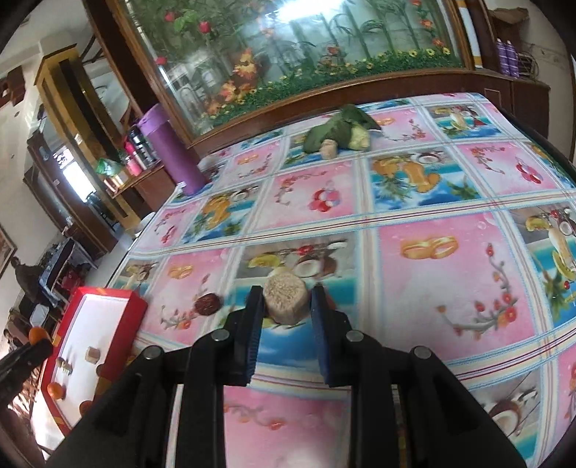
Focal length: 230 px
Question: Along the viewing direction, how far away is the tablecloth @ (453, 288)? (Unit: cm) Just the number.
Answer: 13.0

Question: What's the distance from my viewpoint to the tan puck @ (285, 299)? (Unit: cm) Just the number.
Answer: 11.7

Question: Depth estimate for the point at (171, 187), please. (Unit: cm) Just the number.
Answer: 141.0

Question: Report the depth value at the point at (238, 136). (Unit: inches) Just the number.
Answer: 49.1

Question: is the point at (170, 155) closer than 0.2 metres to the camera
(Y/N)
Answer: N

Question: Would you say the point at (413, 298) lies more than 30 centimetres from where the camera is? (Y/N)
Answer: N

